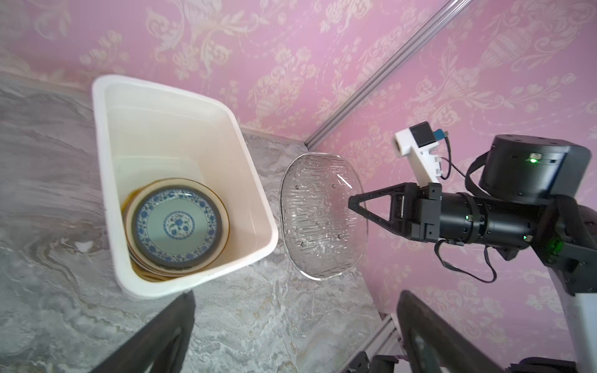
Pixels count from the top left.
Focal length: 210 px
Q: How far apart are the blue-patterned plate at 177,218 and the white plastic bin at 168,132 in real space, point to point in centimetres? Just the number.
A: 18.1
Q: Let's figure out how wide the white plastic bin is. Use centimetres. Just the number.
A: 23.3
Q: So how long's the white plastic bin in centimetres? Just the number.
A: 33.1
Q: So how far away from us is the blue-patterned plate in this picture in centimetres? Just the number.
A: 40.6
